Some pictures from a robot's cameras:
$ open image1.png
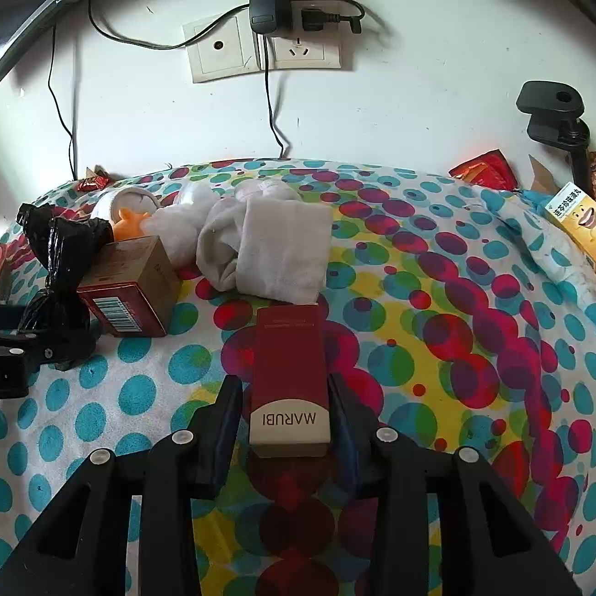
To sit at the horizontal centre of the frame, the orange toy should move right.
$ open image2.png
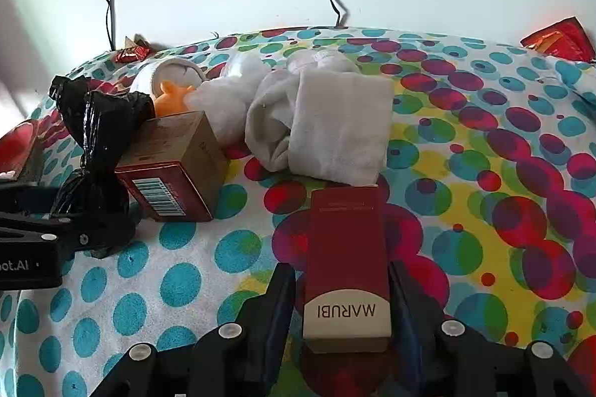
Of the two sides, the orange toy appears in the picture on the left.
